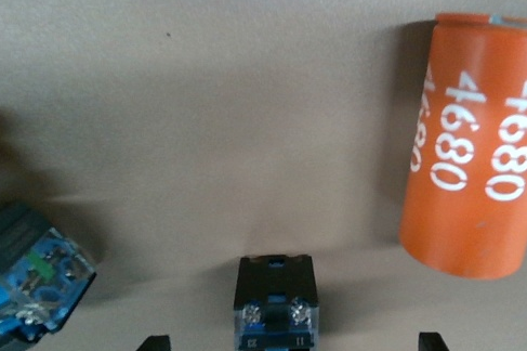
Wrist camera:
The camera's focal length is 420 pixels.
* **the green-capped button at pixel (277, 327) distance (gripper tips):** 22 millimeters
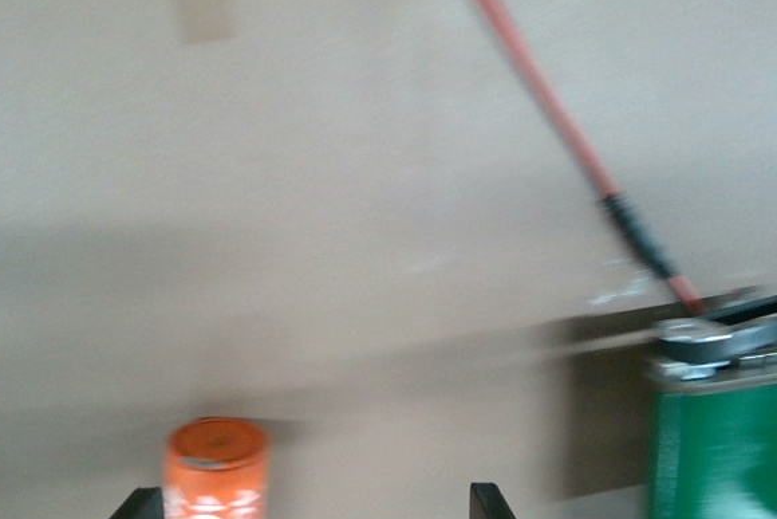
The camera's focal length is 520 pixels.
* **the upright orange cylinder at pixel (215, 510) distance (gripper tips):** 90 millimeters
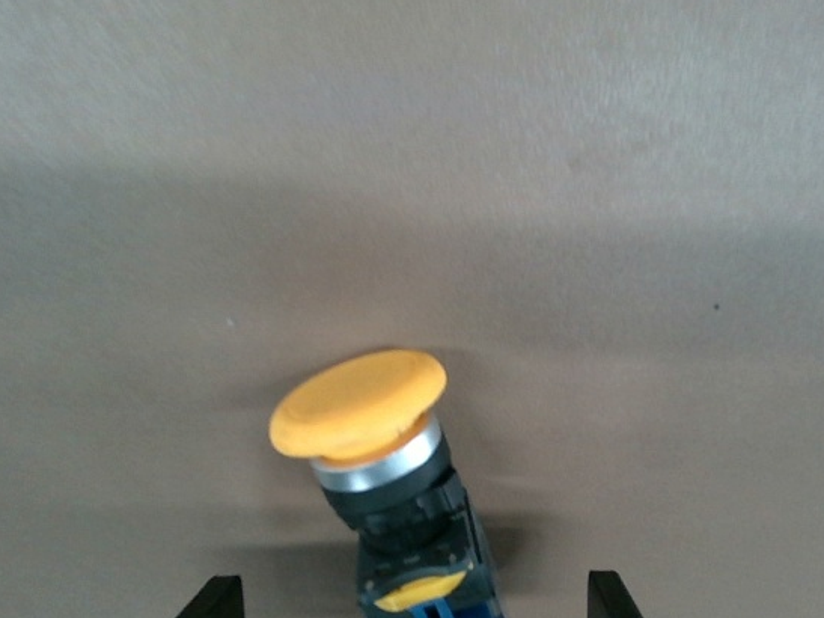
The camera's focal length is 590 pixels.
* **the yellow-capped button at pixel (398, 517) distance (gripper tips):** 49 millimeters
